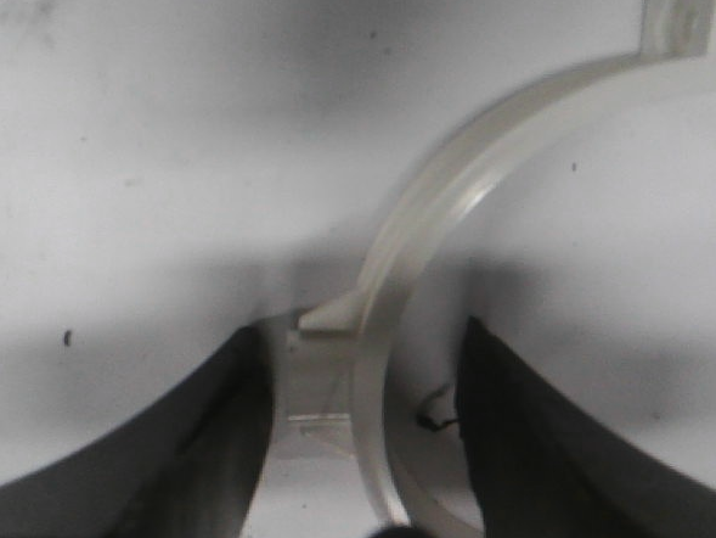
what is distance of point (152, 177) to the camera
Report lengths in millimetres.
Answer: About 112 millimetres.
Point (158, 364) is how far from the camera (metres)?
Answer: 0.124 metres, roughly.
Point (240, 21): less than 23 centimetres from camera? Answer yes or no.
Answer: yes
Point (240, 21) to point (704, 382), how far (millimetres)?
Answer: My estimate is 125 millimetres.
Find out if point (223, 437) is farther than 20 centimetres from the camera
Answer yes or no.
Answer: no
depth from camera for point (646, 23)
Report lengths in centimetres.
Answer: The camera is 10.9 centimetres from point (646, 23).
